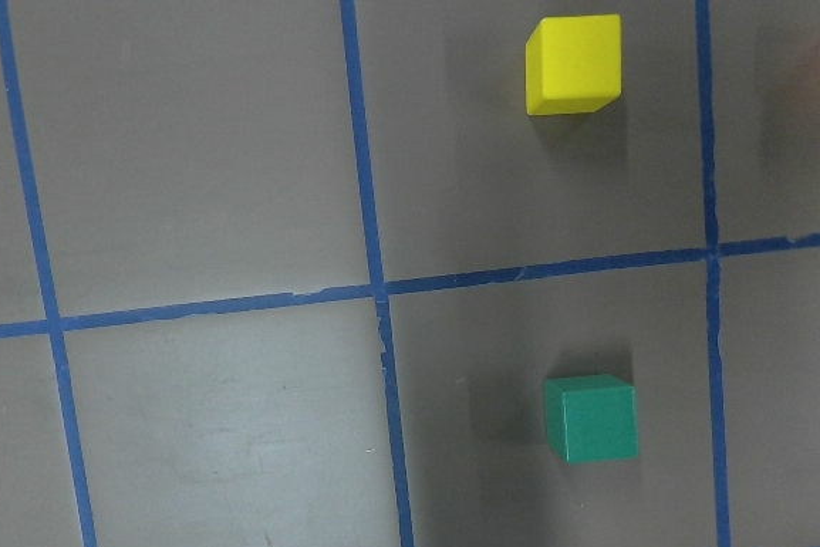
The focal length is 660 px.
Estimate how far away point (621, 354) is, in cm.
48.3
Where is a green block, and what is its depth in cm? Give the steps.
Position in the image: (591, 419)
Edges: (546, 422), (637, 414)
Apparent size = √((637 − 546)² + (422 − 414)²) = 91 px
Real size ≈ 6.2 cm
Distance = focal length × real size ÷ apparent size = 660 × 6.2 ÷ 91 = 45.0 cm
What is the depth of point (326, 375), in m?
0.487
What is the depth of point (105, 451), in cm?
49.5
